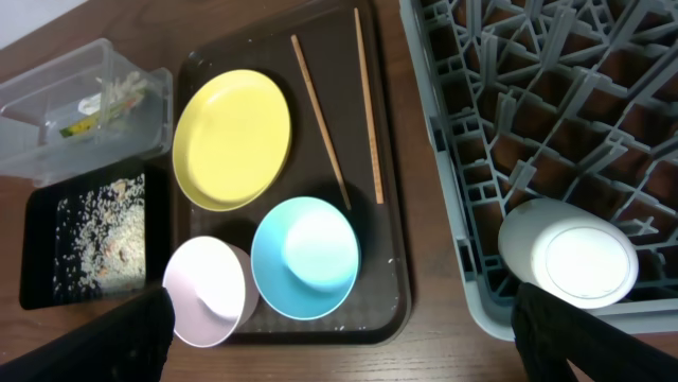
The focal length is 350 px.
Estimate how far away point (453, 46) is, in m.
0.356
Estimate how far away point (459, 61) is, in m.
0.346
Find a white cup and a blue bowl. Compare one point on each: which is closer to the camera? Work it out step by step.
White cup: pixel (566, 250), depth ~ 20.8 cm
Blue bowl: pixel (304, 245), depth ~ 38.4 cm
Compare the depths: 20.8 < 38.4
Answer: white cup
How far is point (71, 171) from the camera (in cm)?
55.5
